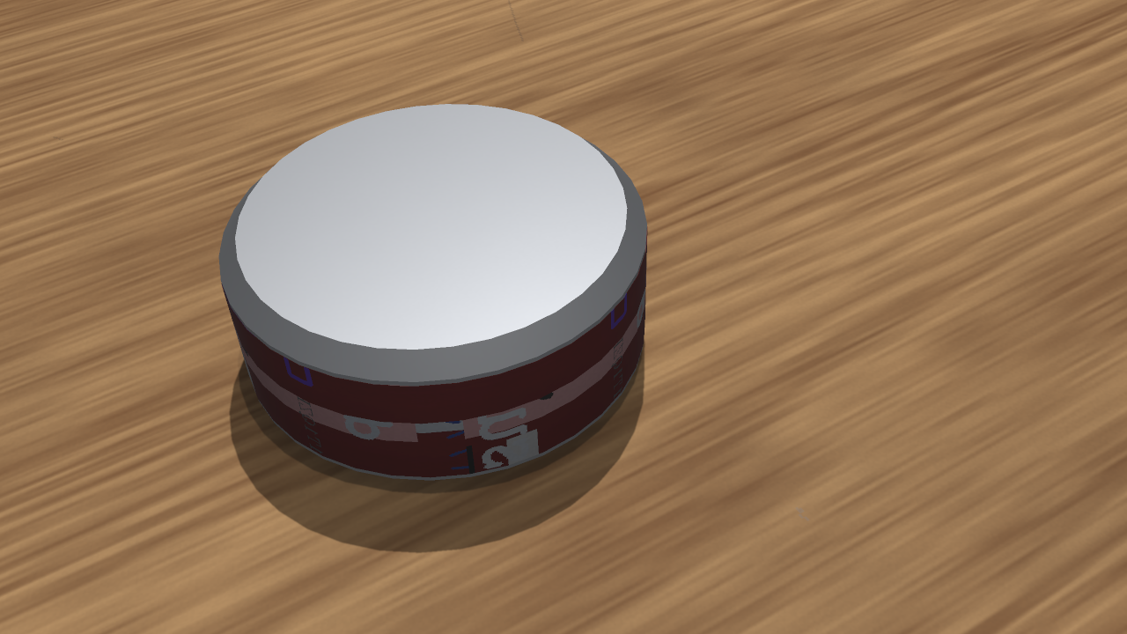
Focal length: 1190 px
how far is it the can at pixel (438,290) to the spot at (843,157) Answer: 13.2 cm.
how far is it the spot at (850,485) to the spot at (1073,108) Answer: 14.9 cm.
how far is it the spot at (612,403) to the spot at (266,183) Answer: 8.4 cm.
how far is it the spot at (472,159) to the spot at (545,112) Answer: 7.9 cm.
